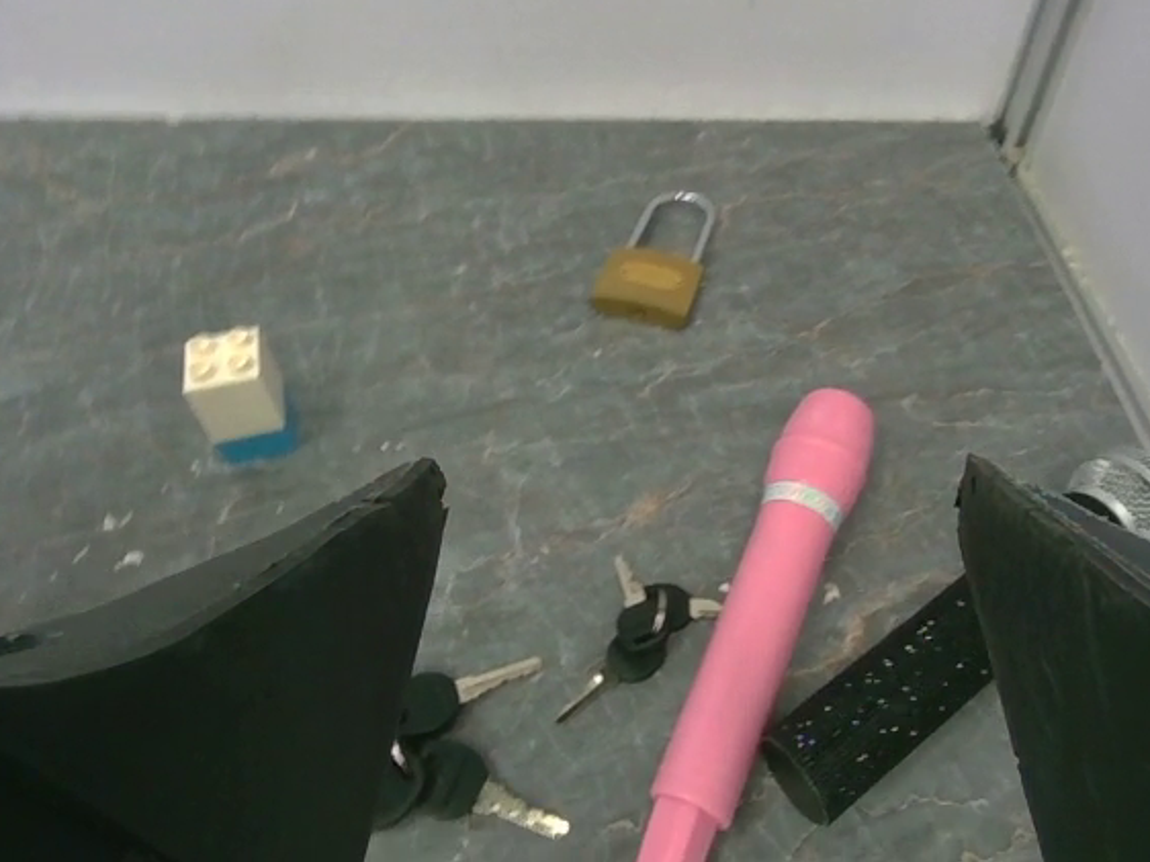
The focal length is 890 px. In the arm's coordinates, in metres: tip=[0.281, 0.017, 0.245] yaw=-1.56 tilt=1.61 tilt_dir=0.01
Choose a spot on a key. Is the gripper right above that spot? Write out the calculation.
Key: at (436, 695)
Where the gripper would land: (668, 831)
Gap right in the picture ≈ -0.093 m
Gap up in the picture ≈ 0.052 m
Picture right, in the arm's axes = (cos(yaw), sin(yaw)) = (cos(-1.56), sin(-1.56)) = (0.011, -1.000)
Picture up, in the arm's axes = (-sin(yaw), cos(yaw)) = (1.000, 0.011)
Move = gap right × picture right + gap up × picture up = -0.093 × (0.011, -1.000) + 0.052 × (1.000, 0.011) = (0.051, 0.094) m
Goal = tip + move = (0.281, 0.017) + (0.051, 0.094) = (0.332, 0.111) m
Length of the move = √(0.051² + 0.094²) = 0.107 m
Lined up (within 0.02 m)? 0.107 ≥ 0.02, so no
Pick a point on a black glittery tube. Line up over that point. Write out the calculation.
Black glittery tube: at (864, 721)
Where the gripper would land: (668, 831)
Gap right in the picture ≈ 0.071 m
Gap up in the picture ≈ 0.035 m
Picture right, in the arm's axes = (cos(yaw), sin(yaw)) = (cos(-1.56), sin(-1.56)) = (0.011, -1.000)
Picture up, in the arm's axes = (-sin(yaw), cos(yaw)) = (1.000, 0.011)
Move = gap right × picture right + gap up × picture up = 0.071 × (0.011, -1.000) + 0.035 × (1.000, 0.011) = (0.036, -0.071) m
Goal = tip + move = (0.281, 0.017) + (0.036, -0.071) = (0.317, -0.054) m
Length of the move = √(0.036² + (-0.071)²) = 0.080 m
Already lined up (within 0.02 m)? 0.080 ≥ 0.02, so no
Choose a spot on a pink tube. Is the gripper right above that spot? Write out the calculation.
Pink tube: at (815, 476)
Where the gripper would land: (668, 831)
Gap right in the picture ≈ 0.061 m
Gap up in the picture ≈ 0.143 m
Picture right, in the arm's axes = (cos(yaw), sin(yaw)) = (cos(-1.56), sin(-1.56)) = (0.011, -1.000)
Picture up, in the arm's axes = (-sin(yaw), cos(yaw)) = (1.000, 0.011)
Move = gap right × picture right + gap up × picture up = 0.061 × (0.011, -1.000) + 0.143 × (1.000, 0.011) = (0.144, -0.059) m
Goal = tip + move = (0.281, 0.017) + (0.144, -0.059) = (0.425, -0.042) m
Length of the move = √(0.144² + (-0.059)²) = 0.156 m
Lined up (within 0.02 m)? 0.156 ≥ 0.02, so no
